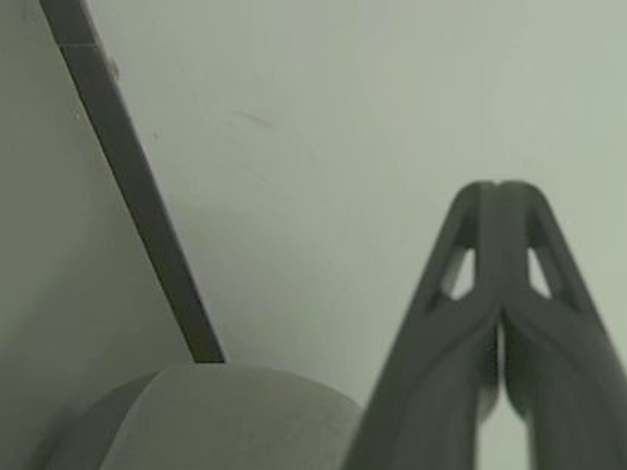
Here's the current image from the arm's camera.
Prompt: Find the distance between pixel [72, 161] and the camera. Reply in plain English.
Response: Along the camera's viewing axis, pixel [72, 161] is 37.4 inches out.

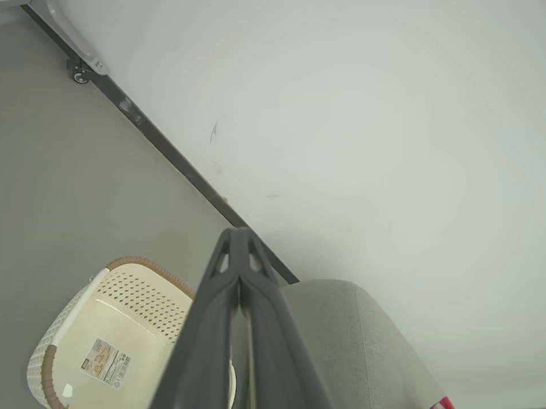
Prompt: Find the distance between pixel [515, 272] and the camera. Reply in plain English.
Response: Along the camera's viewing axis, pixel [515, 272] is 39.8 inches out.

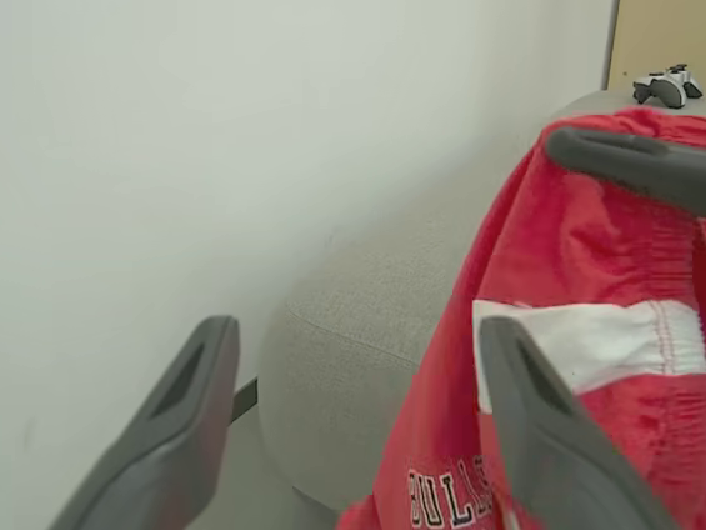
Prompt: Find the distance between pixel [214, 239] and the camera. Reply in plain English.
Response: Along the camera's viewing axis, pixel [214, 239] is 36.1 inches out.

